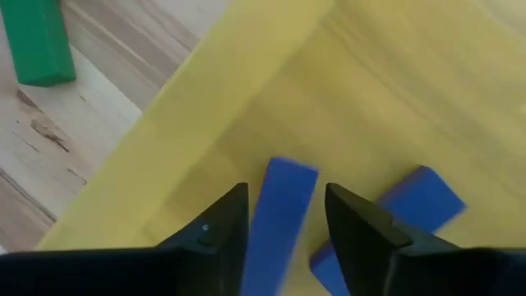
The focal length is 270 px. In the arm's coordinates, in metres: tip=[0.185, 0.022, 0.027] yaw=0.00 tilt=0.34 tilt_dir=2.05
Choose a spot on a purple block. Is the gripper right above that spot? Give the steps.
Purple block: at (279, 222)
Spot straight below the gripper: (295, 191)
Offset right in the image ≈ -0.006 m
Offset up in the image ≈ -0.014 m
Image right, in the arm's axes = (cos(yaw), sin(yaw)) = (cos(0.00), sin(0.00)) = (1.000, 0.000)
Image up, in the arm's axes = (-sin(yaw), cos(yaw)) = (0.000, 1.000)
Move = offset right × image right + offset up × image up = -0.006 × (1.000, 0.000) + (-0.014) × (0.000, 1.000) = (-0.006, -0.014) m
New position = tip + move = (0.185, 0.022) + (-0.006, -0.014) = (0.179, 0.008) m
Distance to move = √((-0.006)² + (-0.014)²) = 0.015 m
Lined up (within 0.02 m)? 0.015 < 0.02, so yes
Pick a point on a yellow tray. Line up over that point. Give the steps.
Yellow tray: at (198, 108)
Spot straight below the gripper: (295, 191)
Offset right in the image ≈ -0.059 m
Offset up in the image ≈ 0.038 m
Image right, in the arm's axes = (cos(yaw), sin(yaw)) = (cos(0.00), sin(0.00)) = (1.000, 0.000)
Image up, in the arm's axes = (-sin(yaw), cos(yaw)) = (0.000, 1.000)
Move = offset right × image right + offset up × image up = -0.059 × (1.000, 0.000) + 0.038 × (0.000, 1.000) = (-0.059, 0.038) m
New position = tip + move = (0.185, 0.022) + (-0.059, 0.038) = (0.126, 0.060) m
Distance to move = √((-0.059)² + 0.038²) = 0.070 m
Lined up before moving (within 0.02 m)? 0.070 ≥ 0.02, so no
